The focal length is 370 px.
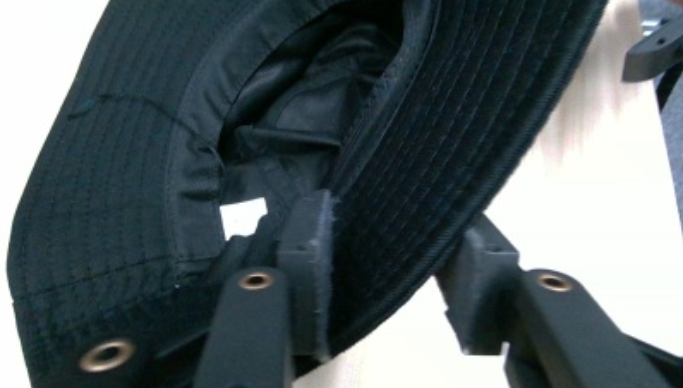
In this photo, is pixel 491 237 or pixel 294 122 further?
pixel 294 122

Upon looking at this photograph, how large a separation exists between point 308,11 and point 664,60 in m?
0.19

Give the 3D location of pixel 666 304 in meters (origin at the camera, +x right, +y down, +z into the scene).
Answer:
(0.169, 0.058, 0.188)

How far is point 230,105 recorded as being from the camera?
23.4 cm

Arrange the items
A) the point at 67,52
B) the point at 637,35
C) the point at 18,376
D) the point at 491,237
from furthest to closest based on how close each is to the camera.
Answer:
1. the point at 67,52
2. the point at 637,35
3. the point at 18,376
4. the point at 491,237

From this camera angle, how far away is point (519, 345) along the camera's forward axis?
0.219ft

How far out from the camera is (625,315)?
188 millimetres

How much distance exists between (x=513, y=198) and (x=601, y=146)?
0.226 ft

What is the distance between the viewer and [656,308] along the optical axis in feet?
0.62

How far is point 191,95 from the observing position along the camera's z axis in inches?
8.86

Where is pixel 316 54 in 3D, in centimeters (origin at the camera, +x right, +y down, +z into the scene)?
(-1.6, -9.3, 24.9)

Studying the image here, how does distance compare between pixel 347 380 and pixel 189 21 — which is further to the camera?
pixel 189 21

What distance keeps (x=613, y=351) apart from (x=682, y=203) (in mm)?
1133

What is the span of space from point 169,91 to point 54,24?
0.776 feet

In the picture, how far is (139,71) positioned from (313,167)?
11.4 cm

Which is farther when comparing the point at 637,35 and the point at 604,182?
the point at 637,35

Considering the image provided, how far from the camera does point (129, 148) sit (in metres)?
0.21

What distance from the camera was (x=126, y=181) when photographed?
20.1 centimetres

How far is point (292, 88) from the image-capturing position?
9.74 inches

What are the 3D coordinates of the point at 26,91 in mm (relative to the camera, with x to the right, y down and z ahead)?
(-265, -86, 318)

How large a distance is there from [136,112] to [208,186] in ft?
0.19

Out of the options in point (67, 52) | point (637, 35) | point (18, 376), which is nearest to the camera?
point (18, 376)

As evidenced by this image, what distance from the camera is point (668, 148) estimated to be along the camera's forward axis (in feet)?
3.06
